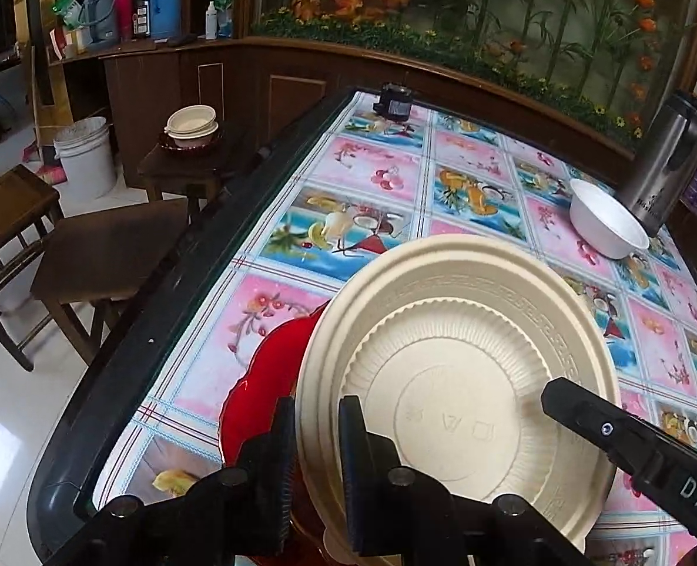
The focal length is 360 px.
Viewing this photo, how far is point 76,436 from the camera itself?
0.165 m

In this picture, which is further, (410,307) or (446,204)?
(446,204)

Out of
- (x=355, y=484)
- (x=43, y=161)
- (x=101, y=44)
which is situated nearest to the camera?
(x=355, y=484)

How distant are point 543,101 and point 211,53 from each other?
1296 mm

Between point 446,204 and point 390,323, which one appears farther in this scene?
point 446,204

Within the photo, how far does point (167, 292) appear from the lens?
0.257 meters

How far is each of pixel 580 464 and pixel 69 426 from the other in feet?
0.969

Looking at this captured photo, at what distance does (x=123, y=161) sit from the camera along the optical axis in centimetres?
144.3

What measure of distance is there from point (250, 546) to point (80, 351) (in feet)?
3.026

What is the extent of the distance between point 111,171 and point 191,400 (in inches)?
72.03

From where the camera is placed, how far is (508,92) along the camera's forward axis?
1.123 meters

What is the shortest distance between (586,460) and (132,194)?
1.907 m

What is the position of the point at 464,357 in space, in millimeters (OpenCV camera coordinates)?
(55, 34, 163)

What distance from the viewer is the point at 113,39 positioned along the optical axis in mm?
1096

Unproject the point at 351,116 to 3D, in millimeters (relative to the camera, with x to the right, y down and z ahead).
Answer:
(10, -280, 565)

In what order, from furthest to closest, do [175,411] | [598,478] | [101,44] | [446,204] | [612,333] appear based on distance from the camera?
1. [101,44]
2. [446,204]
3. [612,333]
4. [175,411]
5. [598,478]

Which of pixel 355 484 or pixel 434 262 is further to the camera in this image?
pixel 434 262

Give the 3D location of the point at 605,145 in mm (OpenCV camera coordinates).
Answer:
(1039, -570, 1113)

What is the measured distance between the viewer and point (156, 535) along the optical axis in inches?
2.20

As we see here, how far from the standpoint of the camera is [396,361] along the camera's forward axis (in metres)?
0.155

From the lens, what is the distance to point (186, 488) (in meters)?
0.165

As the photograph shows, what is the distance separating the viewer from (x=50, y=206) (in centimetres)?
73.1

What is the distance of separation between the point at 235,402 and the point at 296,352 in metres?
0.044
